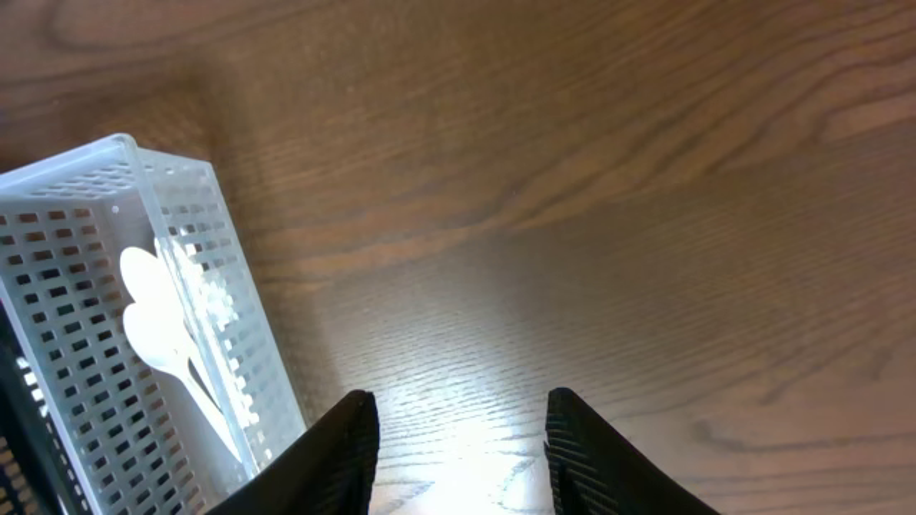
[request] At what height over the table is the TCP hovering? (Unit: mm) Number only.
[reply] 256
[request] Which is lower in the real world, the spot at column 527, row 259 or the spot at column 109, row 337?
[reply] spot at column 527, row 259
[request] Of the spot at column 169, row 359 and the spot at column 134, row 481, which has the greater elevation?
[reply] spot at column 134, row 481
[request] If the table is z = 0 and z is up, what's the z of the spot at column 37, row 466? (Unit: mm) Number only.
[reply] 90
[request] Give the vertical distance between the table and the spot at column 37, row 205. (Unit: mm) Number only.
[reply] 54
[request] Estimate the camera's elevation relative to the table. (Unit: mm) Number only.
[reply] 343
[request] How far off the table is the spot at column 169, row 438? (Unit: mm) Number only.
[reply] 17
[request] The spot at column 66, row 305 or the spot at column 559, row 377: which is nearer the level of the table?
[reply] spot at column 559, row 377
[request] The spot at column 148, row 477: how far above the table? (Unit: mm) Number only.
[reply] 46
